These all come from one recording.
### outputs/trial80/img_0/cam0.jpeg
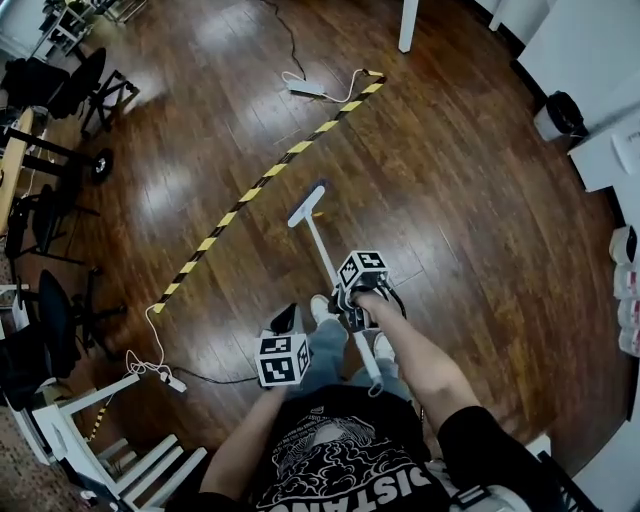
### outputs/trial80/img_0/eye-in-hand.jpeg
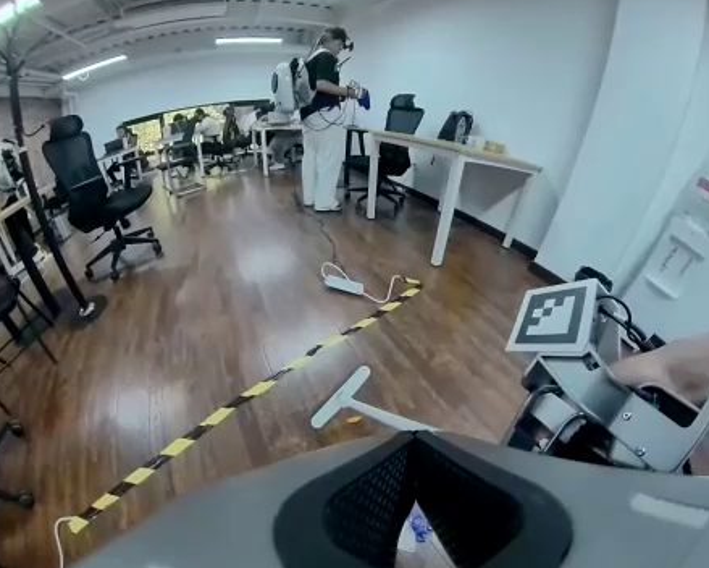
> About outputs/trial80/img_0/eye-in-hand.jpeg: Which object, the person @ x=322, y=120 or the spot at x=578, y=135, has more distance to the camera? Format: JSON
{"result": "person @ x=322, y=120"}
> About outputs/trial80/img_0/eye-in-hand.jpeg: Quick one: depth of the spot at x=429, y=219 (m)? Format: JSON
{"result_m": 2.33}
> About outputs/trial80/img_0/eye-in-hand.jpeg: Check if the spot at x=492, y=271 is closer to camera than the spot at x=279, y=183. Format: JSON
{"result": true}
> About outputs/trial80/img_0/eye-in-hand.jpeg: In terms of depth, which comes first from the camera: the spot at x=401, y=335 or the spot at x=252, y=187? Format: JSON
{"result": "spot at x=401, y=335"}
